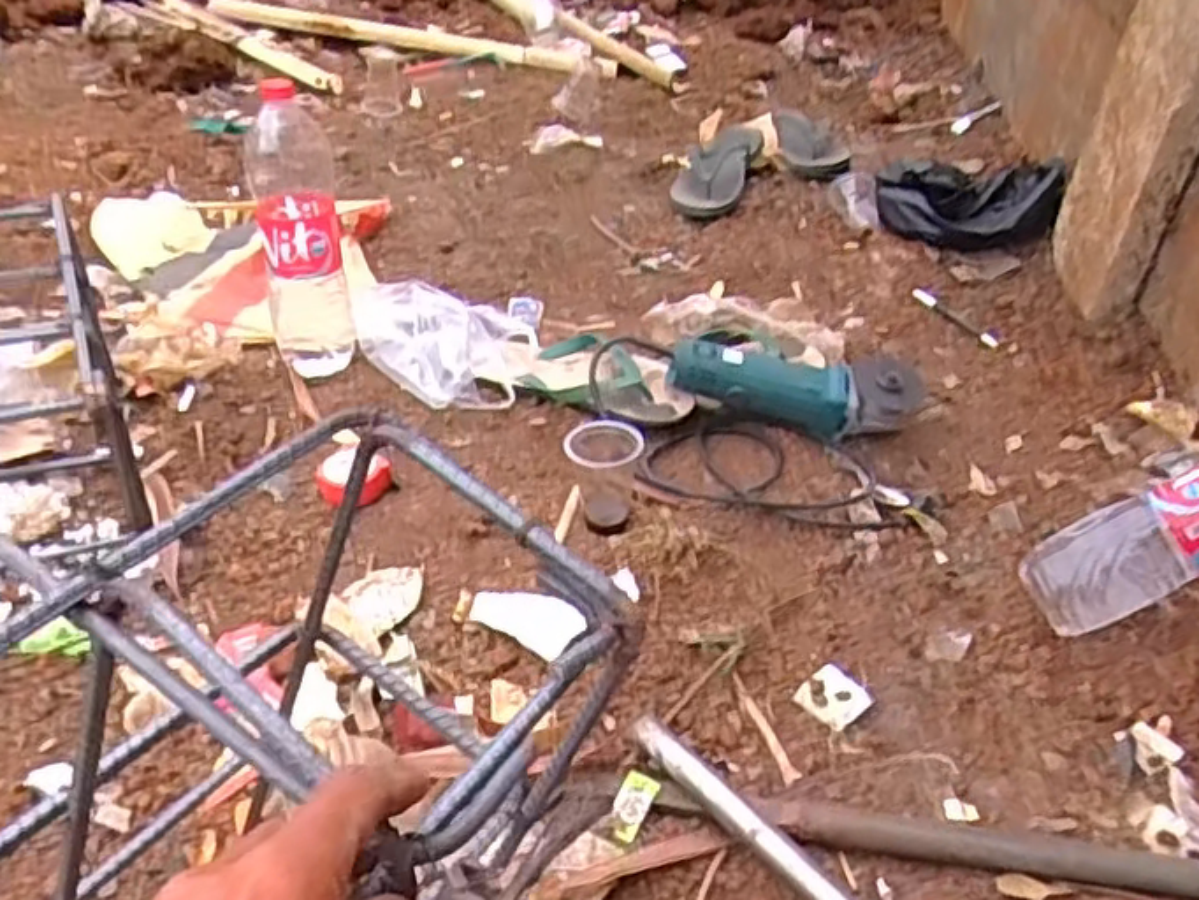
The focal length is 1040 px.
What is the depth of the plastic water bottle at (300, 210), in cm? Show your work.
Opposite edges: (275, 77), (319, 378)
True span ≈ 32.4 cm
Span in pixels = √((319 - 275)² + (378 - 77)²) = 304 px
Distance from the camera = focal length × true span / span in pixels = 1040 × 32.4 / 304 = 110.8 cm
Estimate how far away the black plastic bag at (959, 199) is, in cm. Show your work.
Opposite edges: (876, 206), (1060, 203)
True span ≈ 26.9 cm
Span in pixels = √((1060 - 876)² + (206 - 203)²) = 184 px
Distance from the camera = focal length × true span / span in pixels = 1040 × 26.9 / 184 = 152.0 cm
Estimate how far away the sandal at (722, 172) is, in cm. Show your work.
Opposite edges: (739, 126), (692, 220)
True span ≈ 16.6 cm
Span in pixels = √((739 - 692)² + (220 - 126)²) = 105 px
Distance from the camera = focal length × true span / span in pixels = 1040 × 16.6 / 105 = 164.4 cm
